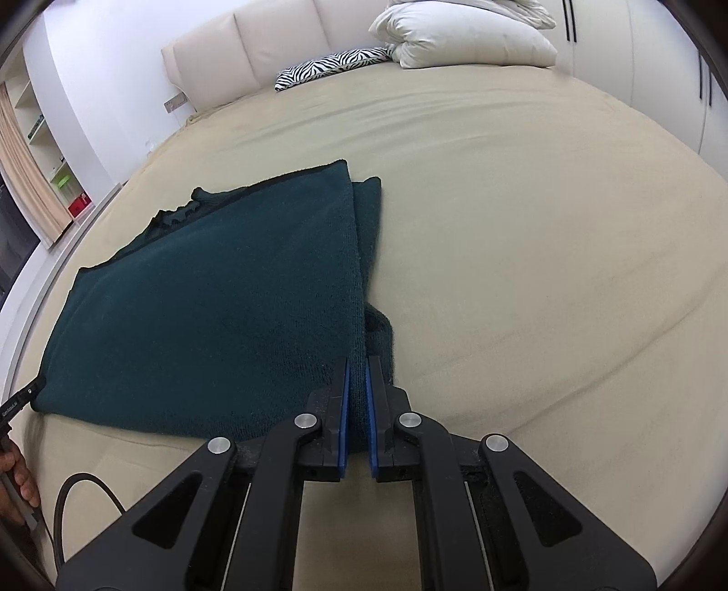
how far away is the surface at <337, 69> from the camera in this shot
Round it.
Around 40 inches
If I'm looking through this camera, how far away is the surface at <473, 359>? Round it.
Around 6 inches
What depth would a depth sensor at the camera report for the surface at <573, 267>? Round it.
Around 7 inches
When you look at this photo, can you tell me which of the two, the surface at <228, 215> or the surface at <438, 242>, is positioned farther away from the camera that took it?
The surface at <228, 215>
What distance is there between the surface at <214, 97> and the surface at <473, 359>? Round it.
Around 74 inches
